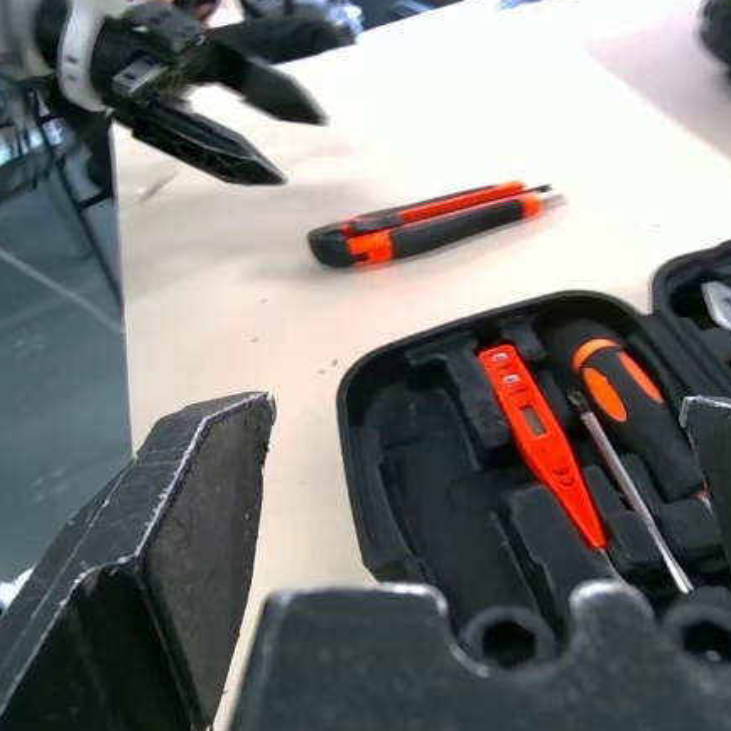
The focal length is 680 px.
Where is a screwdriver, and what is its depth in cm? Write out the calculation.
Position in the image: (630, 402)
Endpoints: (605, 426), (658, 387)
Apparent size = √((658 − 605)² + (426 − 387)²) = 66 px
Physical size ≈ 2.6 cm
Depth = focal length × physical size ÷ apparent size = 680 × 2.6 ÷ 66 = 26.8 cm
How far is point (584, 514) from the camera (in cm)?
23.7
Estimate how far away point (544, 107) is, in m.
0.503
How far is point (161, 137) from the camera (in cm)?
36.4
